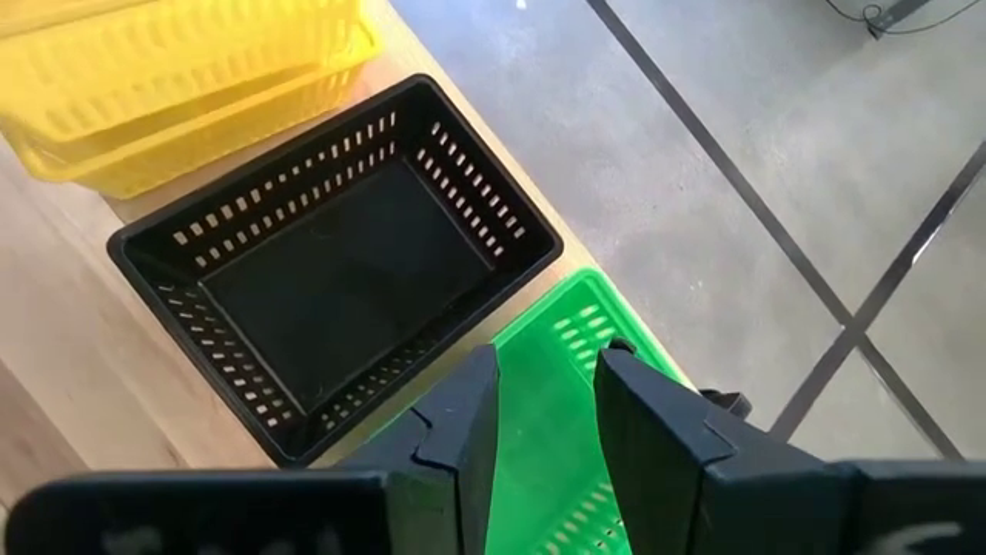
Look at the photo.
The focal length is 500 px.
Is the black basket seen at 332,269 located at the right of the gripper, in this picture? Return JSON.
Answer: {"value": false}
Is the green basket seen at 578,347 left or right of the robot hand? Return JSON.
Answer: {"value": "right"}
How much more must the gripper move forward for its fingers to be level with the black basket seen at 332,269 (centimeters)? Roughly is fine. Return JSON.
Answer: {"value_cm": 15}
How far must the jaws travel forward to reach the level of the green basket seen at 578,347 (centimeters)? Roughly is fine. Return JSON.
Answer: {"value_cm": 15}
